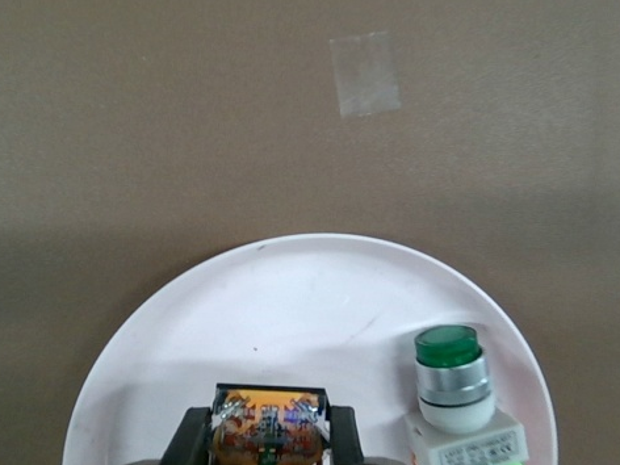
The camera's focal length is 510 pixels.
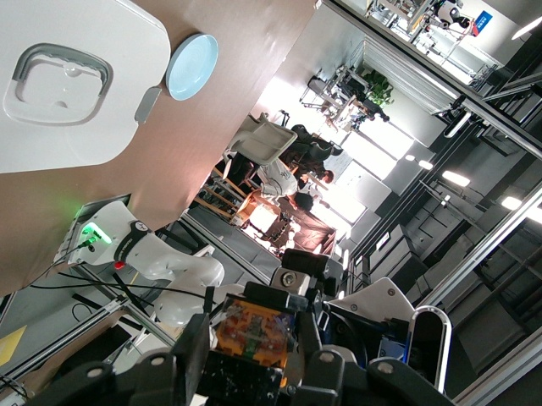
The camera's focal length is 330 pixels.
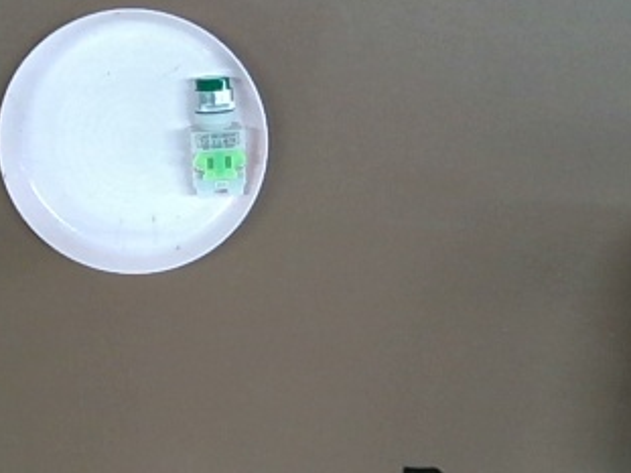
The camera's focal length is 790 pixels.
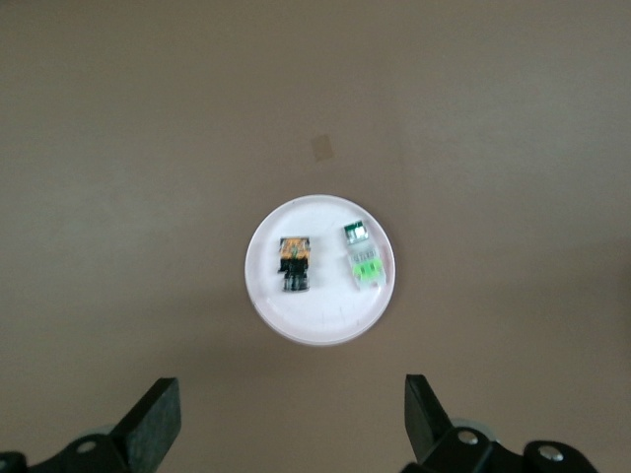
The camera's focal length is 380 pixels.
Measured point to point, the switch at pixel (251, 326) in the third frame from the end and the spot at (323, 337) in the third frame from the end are 8cm apart.
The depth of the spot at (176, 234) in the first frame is 19cm.
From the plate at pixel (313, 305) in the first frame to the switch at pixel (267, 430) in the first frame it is 6cm.
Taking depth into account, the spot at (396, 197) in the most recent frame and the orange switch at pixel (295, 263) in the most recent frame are 15cm apart.
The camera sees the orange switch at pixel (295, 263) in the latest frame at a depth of 46cm.
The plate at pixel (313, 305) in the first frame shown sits 20cm from the camera.
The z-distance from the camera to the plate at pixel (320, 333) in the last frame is 49cm.
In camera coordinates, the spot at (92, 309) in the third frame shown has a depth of 57cm.
